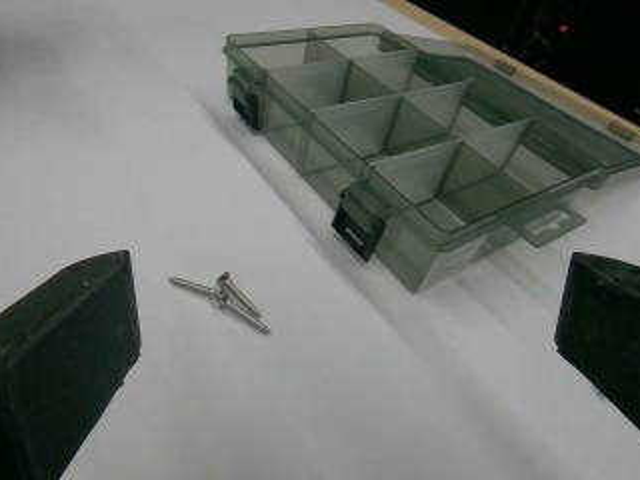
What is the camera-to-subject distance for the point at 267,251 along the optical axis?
206 mm

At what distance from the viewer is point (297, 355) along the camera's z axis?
170 millimetres

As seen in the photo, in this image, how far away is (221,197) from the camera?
227 mm

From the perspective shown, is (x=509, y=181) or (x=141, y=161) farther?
(x=141, y=161)

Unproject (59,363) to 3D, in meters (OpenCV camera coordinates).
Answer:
(-0.038, 0.018, 0.061)

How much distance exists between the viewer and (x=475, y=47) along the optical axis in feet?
1.53

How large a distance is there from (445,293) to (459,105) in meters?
0.15

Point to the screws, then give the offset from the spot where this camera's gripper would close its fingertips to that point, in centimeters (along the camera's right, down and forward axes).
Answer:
(219, 299), offset (-4.8, 1.8, 6.7)

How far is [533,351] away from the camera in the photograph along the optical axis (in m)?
0.19

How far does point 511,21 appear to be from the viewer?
195.8cm

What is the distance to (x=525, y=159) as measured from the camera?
273mm

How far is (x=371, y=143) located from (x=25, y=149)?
19.3cm

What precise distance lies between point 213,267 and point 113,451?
0.08 metres

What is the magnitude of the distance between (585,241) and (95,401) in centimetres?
26.5

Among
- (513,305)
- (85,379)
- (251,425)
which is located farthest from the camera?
(513,305)

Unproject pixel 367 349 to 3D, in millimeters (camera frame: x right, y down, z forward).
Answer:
(19, 44, 178)

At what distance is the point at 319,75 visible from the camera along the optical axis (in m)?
0.27

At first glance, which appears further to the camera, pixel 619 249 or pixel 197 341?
pixel 619 249
